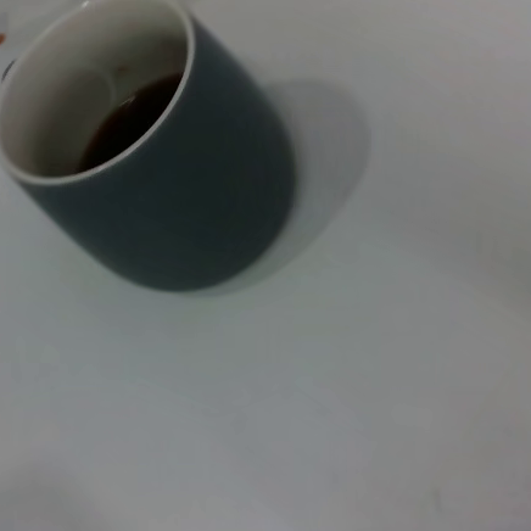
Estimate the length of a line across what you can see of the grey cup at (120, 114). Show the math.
Physical size ≈ 11.4 cm
Edge pixels: (42, 34), (259, 258)
Apparent size = √((259 − 42)² + (258 − 34)²) = 312 px
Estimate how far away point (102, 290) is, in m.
0.319
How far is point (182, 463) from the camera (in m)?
0.268
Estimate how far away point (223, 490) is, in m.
0.257
